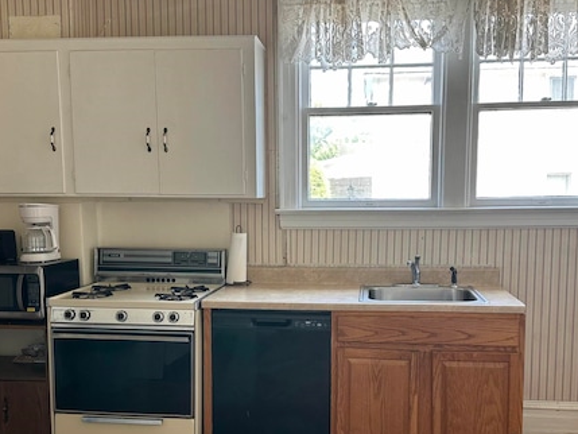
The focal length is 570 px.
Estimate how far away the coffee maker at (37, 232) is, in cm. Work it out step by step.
Edges: (40, 203), (40, 262)
Actual span ≈ 31.2 cm
Span in pixels = 262 - 203 = 59 px
Distance from the camera = focal length * actual span / span in pixels = 570 * 31.2 / 59 = 301.4 cm
